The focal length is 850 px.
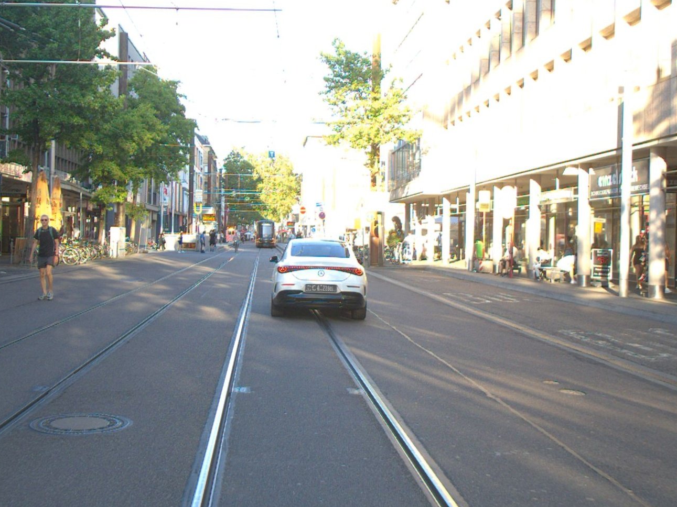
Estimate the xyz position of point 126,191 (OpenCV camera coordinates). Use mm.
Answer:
(-12031, -3333, 47484)

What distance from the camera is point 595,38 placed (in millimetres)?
26201

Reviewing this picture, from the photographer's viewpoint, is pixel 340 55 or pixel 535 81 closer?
pixel 535 81

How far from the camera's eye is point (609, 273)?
2771 cm

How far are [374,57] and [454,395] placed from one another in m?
36.0

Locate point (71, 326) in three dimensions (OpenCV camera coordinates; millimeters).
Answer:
(-4383, 1146, 13680)

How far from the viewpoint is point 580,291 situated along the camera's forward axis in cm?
2374

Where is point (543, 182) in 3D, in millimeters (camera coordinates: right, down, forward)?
(9070, -3020, 38155)

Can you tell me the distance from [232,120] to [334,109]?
275 inches

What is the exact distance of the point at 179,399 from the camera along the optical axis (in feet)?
25.6

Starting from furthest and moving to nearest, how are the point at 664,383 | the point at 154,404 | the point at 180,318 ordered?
the point at 180,318
the point at 664,383
the point at 154,404

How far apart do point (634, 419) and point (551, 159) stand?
2316 centimetres

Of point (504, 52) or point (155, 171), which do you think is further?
point (155, 171)

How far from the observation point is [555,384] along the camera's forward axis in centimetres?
959

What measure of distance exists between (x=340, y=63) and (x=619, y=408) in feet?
127

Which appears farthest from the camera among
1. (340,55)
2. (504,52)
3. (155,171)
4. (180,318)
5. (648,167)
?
(155,171)

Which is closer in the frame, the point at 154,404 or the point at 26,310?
the point at 154,404

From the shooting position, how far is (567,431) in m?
7.24

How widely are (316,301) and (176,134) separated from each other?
40.3 m

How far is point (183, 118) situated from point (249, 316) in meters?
43.7

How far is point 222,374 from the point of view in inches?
368

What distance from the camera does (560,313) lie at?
61.5 ft

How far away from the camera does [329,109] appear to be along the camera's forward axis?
45343mm
